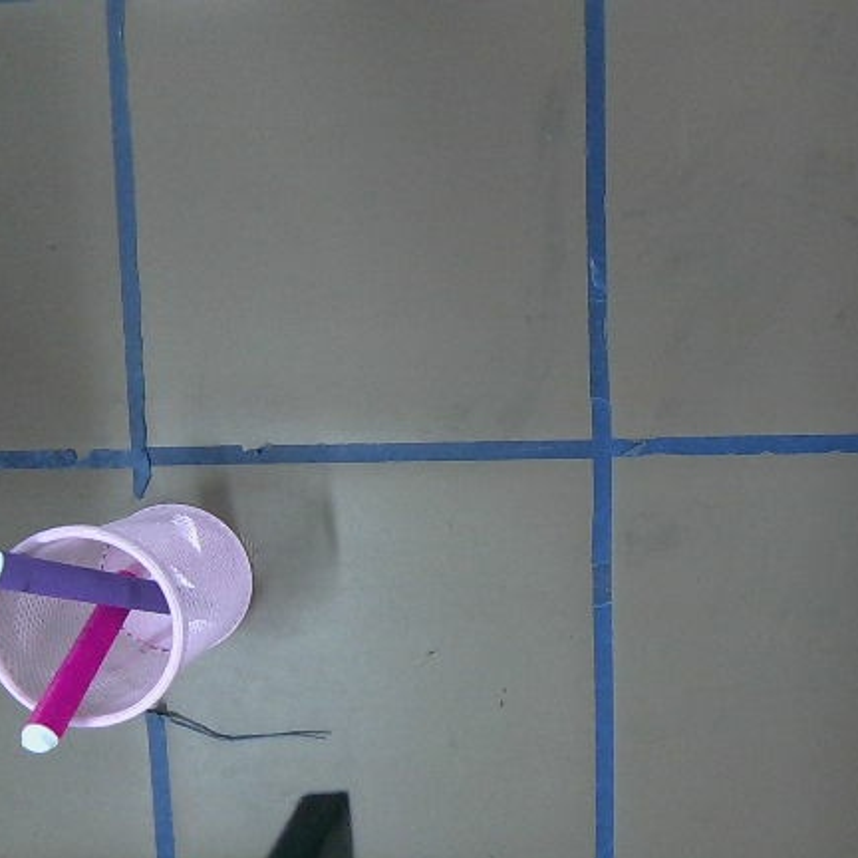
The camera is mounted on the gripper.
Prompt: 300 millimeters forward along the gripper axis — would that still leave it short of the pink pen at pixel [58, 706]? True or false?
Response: False

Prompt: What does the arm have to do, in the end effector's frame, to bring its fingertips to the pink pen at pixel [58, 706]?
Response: Left: 22.4 centimeters, down: 6.4 centimeters, forward: 22.3 centimeters

